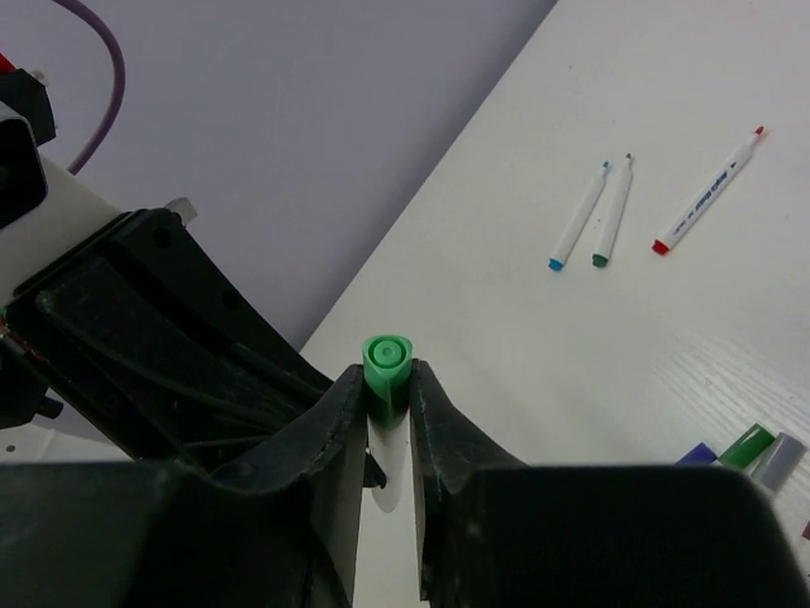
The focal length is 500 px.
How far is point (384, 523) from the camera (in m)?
0.475
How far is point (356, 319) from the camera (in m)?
0.696
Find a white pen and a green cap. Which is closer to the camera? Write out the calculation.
White pen: at (667, 240), depth ≈ 37.3 cm
Green cap: at (386, 354), depth ≈ 12.8 cm
Depths: 12.8 < 37.3
Closer: green cap
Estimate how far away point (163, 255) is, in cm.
16.8
